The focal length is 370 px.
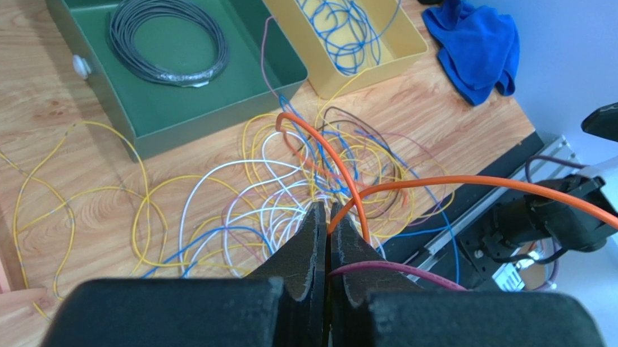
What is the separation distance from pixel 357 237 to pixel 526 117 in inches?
27.84

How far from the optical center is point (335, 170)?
43.8 cm

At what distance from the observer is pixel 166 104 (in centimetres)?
38.9

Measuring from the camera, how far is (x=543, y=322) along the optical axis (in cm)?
3.0

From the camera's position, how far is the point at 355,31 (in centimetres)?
55.3

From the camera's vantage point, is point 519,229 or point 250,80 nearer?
point 250,80

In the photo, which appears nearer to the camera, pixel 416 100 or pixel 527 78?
pixel 416 100

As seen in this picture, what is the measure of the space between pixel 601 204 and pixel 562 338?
481mm

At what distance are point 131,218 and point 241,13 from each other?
28.0 centimetres

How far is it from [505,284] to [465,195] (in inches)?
5.26

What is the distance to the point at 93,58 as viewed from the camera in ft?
1.023

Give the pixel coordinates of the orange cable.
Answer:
(490, 183)

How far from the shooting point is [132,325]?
1.24 inches

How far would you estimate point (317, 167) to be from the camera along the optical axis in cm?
43.2

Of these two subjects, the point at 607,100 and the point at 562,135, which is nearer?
the point at 607,100

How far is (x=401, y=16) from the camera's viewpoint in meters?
0.527

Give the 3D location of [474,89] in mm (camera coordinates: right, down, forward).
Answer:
(287, -146, 611)

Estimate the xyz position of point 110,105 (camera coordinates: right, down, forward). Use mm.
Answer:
(-172, -60, 327)
